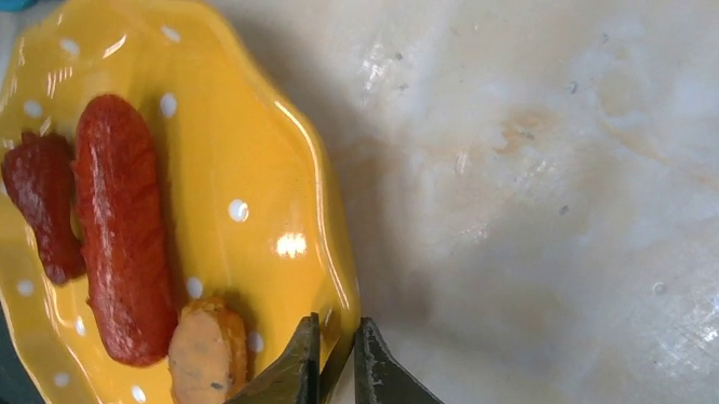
Q1. Would tapping the red sausage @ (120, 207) from the left move it closer to the middle of the image?
A1. yes

Q2. If a printed copy of the photo were rotated by 180 degrees once, where would the red sausage be, right or left?
A2. right

